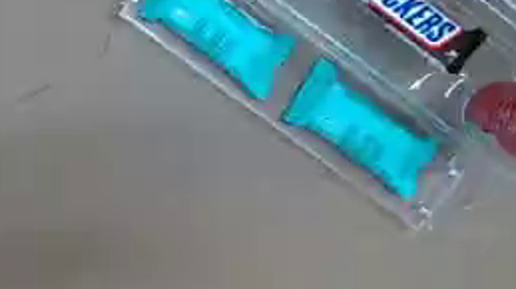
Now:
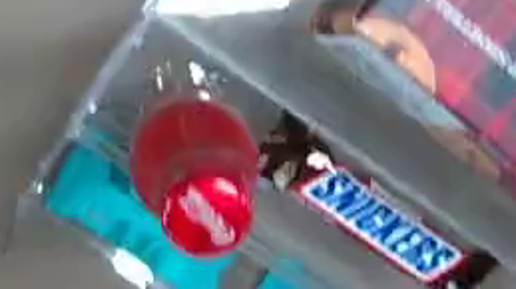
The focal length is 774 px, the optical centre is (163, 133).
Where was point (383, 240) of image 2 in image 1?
[402, 14]
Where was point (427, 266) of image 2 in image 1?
[434, 36]
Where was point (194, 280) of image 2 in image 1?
[254, 72]
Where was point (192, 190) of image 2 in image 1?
out of view
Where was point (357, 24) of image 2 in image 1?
out of view
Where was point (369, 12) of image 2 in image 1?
out of view
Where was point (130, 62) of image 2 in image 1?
out of view
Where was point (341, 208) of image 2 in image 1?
out of view
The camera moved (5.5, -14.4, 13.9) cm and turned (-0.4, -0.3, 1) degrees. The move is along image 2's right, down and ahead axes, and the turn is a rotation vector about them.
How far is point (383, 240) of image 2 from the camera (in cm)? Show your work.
Same point in image 1: (402, 14)
Lens distortion: small
Corrected for the turn = (402, 14) rotated by (0.4, 0.3, -1) degrees = (405, 4)
Disparity in y = 4 - 240 = -236 px
Pixels from centre = 4 - 133 = -129 px
Depth = (focal length * move down - pixels from centre * move ahead) / disparity = (774 * (-14.4) - (-129) * 13.9) / (-236) = (-11145.6 - (-1793.1)) / (-236) = -9352.5 / (-236) = 39.6 cm
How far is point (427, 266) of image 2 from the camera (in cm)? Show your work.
Same point in image 1: (434, 36)
Lens distortion: small
Corrected for the turn = (434, 36) rotated by (0.4, 0.3, -1) degrees = (437, 26)
Disparity in y = 26 - 266 = -240 px
Pixels from centre = 26 - 133 = -107 px
Depth = (focal length * move down - pixels from centre * move ahead) / disparity = (774 * (-14.4) - (-107) * 13.9) / (-240) = (-11145.6 - (-1487.3)) / (-240) = -9658.3 / (-240) = 40.2 cm
